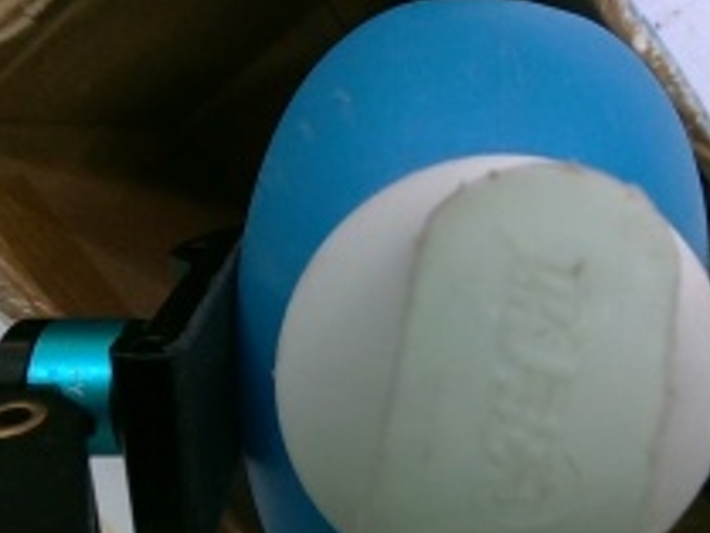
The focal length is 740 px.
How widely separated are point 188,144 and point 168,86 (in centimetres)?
5.8

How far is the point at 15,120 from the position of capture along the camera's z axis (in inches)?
5.69

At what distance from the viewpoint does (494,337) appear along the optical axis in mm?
61

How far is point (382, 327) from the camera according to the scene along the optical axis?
0.207 ft

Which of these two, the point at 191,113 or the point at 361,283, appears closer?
the point at 361,283

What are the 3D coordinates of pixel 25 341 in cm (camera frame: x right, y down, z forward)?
(-3.7, 0.8, 8.4)

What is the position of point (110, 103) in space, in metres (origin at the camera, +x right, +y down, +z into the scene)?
(-0.059, -0.040, 0.182)

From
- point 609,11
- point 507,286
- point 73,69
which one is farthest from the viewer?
point 73,69

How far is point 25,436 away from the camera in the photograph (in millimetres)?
70

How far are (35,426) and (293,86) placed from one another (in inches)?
8.21

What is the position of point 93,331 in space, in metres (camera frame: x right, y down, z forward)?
(-0.030, 0.007, 0.085)

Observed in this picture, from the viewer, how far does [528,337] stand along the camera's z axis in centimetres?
6.1

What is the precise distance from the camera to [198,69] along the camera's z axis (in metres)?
0.219

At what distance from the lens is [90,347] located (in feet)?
0.271

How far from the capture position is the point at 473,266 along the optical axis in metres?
0.060

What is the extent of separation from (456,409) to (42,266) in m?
0.083

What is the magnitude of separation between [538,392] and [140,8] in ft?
0.370

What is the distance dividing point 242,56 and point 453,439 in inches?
8.00

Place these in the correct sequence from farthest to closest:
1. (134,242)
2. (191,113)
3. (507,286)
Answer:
(191,113), (134,242), (507,286)

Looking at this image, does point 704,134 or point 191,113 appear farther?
point 191,113

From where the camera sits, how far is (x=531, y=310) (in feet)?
0.199

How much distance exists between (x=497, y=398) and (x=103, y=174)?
13.5cm

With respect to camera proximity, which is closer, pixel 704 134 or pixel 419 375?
pixel 419 375
